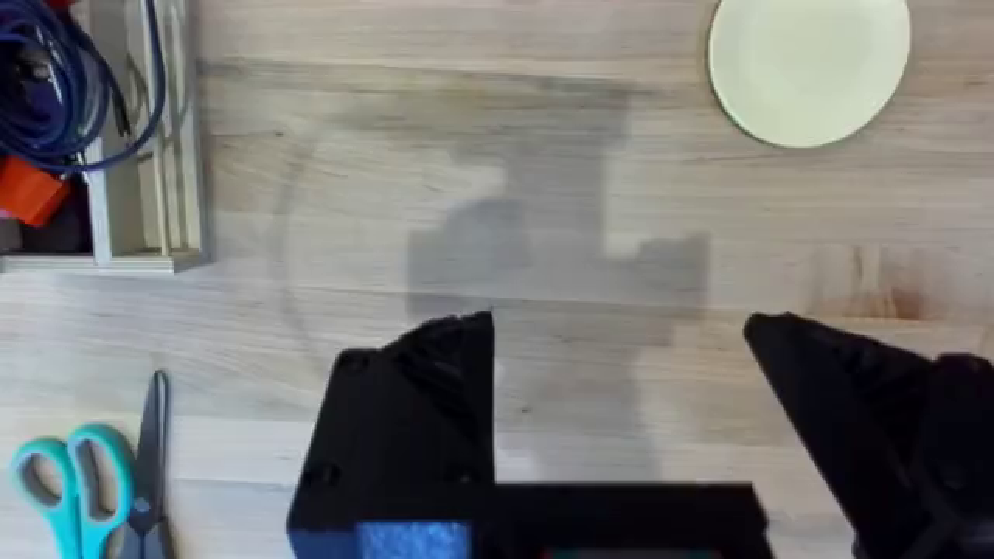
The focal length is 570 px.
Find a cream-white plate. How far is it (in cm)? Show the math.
Position in the image: (805, 55)
Opposite edges: (710, 73), (903, 73)
Size in pixels = 903 - 710 = 193 px
True size ≈ 11.2 cm
Depth = focal length * true size / size in pixels = 570 * 11.2 / 193 = 33.1 cm
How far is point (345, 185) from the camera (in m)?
0.355
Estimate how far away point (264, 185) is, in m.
0.356
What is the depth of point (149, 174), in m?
0.344
